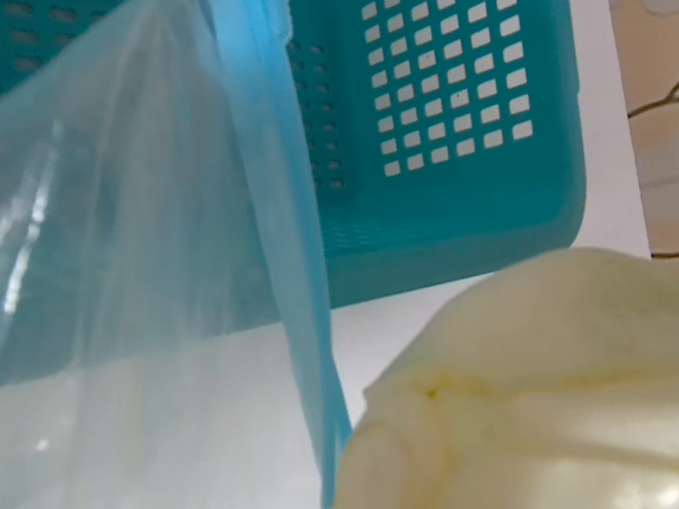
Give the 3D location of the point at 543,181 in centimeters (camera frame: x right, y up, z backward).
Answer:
(8.9, 2.8, -25.5)

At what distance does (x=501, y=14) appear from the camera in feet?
0.873

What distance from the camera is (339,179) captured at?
0.303 metres

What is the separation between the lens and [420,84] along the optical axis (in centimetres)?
29.1

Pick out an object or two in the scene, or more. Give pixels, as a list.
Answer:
- blue zip strip [281,159]

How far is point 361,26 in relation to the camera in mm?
307

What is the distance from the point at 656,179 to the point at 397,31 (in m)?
0.421

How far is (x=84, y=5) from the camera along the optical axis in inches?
9.01

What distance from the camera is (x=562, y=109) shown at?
0.253 m

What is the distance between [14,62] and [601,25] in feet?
1.528

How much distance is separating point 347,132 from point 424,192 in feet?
0.169

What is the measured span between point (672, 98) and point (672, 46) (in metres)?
0.044

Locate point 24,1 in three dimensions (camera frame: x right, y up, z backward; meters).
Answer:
(-0.113, 0.084, -0.216)

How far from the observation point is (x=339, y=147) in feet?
0.994

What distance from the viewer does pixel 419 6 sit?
288mm
